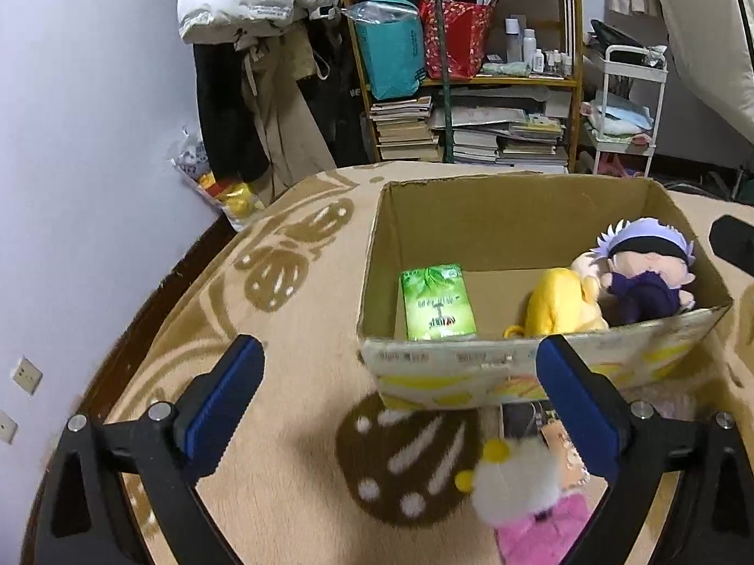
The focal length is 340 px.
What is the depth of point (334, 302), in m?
0.338
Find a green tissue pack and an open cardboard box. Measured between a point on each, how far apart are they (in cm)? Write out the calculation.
Green tissue pack: pixel (439, 304), depth ≈ 26.5 cm
Open cardboard box: pixel (516, 368), depth ≈ 17.6 cm
Offset in the image plane ≈ 4.2 cm
Depth offset = 26.5 − 17.6 = 8.9 cm
Total distance = √(offset in the image plane² + depth offset²) = √(4.2² + 8.9²) = 9.8 cm
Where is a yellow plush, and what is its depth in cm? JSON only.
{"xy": [558, 304], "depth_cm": 19.8}
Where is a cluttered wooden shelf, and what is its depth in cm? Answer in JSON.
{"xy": [461, 64], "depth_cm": 90.6}
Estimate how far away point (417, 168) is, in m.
0.545
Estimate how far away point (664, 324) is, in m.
0.145
